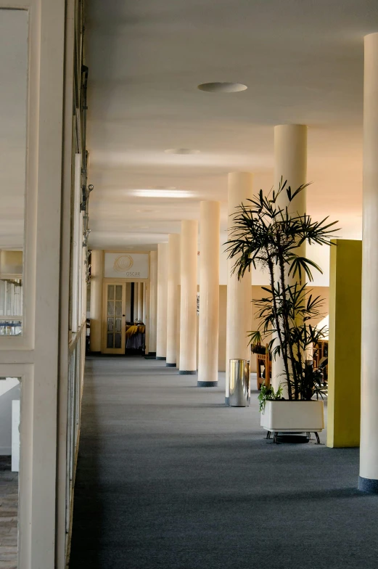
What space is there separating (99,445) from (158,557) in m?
3.46

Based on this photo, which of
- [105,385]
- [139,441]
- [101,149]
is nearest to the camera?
[139,441]

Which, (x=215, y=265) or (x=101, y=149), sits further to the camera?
(x=215, y=265)

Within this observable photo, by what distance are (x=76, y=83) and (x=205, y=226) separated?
992 centimetres

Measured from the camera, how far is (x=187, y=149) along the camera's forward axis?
9.95 meters

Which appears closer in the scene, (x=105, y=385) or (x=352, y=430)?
(x=352, y=430)

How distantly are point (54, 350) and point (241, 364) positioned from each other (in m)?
8.54

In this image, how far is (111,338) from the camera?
2503 centimetres

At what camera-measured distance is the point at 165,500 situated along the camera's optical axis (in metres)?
5.12

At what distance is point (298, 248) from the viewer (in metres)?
8.26

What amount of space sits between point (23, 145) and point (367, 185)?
3.64m

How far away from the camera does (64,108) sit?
2.57 m

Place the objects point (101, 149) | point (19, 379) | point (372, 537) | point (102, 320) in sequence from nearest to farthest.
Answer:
point (19, 379) → point (372, 537) → point (101, 149) → point (102, 320)

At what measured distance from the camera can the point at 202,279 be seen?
13.8m

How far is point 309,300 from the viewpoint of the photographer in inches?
302

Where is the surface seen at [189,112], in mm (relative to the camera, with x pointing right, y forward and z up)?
(0, 8086, 1819)

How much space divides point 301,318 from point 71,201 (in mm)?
5866

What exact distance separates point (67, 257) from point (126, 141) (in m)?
7.03

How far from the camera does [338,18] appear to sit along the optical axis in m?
5.52

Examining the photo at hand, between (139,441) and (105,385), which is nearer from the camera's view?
(139,441)

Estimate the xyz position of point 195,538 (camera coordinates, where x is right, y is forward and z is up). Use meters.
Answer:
(0.04, 4.26, -1.41)

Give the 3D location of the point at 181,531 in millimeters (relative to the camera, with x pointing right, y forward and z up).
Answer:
(-42, 4387, -1414)

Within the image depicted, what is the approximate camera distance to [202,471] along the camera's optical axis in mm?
6117
